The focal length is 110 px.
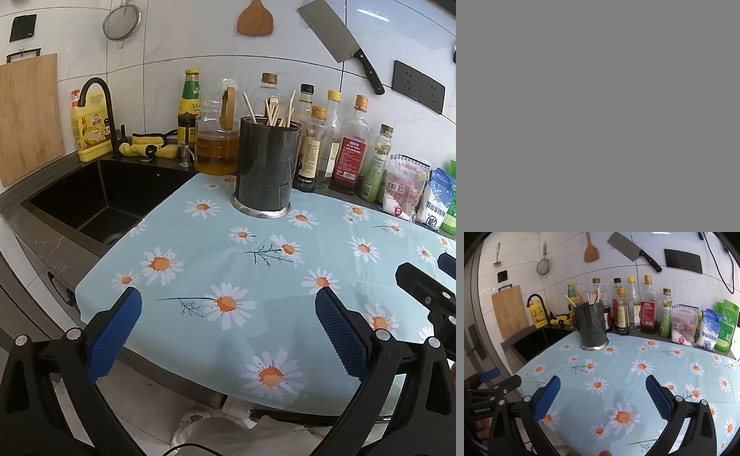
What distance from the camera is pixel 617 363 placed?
31.1 cm

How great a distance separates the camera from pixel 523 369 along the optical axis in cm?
32.1

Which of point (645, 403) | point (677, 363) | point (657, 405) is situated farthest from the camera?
point (677, 363)

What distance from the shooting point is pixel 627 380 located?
0.250m

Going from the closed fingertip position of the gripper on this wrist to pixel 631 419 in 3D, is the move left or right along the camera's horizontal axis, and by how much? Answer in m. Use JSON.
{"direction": "right", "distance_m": 0.055}

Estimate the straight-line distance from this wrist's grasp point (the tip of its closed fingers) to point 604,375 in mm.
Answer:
151

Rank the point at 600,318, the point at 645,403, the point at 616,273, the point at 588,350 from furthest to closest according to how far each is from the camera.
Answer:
the point at 616,273
the point at 588,350
the point at 600,318
the point at 645,403

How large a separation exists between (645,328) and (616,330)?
0.463 ft

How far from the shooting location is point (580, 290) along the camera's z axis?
44.6 centimetres

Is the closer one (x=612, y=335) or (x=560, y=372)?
(x=560, y=372)

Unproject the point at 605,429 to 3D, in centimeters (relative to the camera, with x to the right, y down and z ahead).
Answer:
(0.7, 15.2, 15.2)

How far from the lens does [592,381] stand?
0.858ft

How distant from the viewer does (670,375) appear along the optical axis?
0.234 meters

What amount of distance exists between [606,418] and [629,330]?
366 mm

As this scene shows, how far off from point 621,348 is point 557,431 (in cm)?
31.9

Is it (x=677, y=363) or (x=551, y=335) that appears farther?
(x=551, y=335)

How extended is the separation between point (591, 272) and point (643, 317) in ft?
1.232

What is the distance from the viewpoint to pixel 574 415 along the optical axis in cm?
18.2

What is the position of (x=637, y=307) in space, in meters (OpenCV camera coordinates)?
(0.147, -0.163, 0.405)

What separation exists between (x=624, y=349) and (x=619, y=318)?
0.139 metres

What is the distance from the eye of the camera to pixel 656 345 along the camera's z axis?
35.8cm

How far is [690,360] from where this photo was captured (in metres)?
0.258

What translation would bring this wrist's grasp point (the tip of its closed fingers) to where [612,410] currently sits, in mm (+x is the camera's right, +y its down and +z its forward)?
(21, 92, 57)

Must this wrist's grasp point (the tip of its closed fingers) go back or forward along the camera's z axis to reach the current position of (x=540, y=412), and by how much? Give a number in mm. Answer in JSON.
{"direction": "back", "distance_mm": 67}

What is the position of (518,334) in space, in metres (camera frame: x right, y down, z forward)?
(-0.655, -0.093, 0.647)

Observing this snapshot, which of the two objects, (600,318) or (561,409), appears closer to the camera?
(561,409)

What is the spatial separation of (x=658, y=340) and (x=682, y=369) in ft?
0.587
